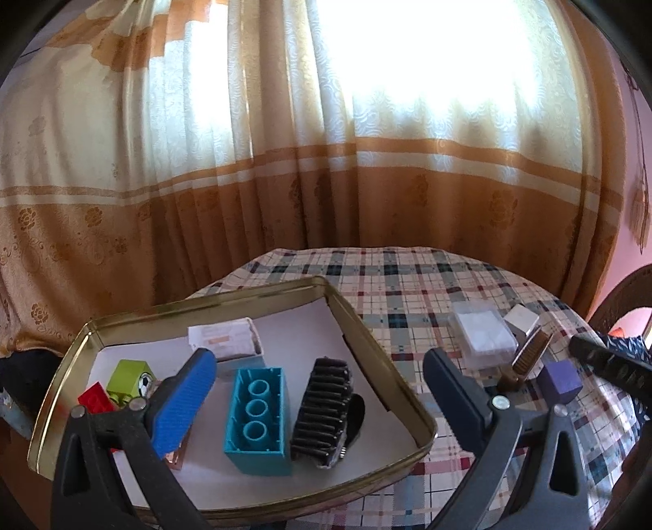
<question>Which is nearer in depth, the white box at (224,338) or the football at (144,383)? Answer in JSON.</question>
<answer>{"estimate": "white box"}</answer>
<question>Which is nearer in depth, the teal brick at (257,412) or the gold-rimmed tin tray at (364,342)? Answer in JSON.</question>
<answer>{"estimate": "teal brick"}</answer>
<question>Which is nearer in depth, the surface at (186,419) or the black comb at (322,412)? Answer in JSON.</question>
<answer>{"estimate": "surface at (186,419)"}</answer>
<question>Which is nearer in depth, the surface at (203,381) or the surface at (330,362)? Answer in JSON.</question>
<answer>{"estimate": "surface at (203,381)"}</answer>
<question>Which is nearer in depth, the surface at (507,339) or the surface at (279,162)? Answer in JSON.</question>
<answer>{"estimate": "surface at (507,339)"}</answer>
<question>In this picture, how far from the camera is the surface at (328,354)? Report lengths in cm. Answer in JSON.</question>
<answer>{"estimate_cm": 21.4}</answer>
